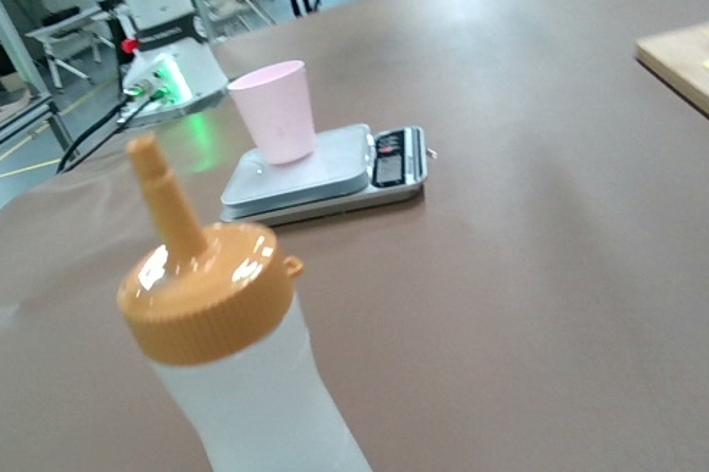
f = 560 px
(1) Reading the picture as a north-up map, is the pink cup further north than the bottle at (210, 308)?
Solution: Yes
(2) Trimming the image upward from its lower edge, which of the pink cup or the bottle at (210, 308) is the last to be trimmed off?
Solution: The pink cup
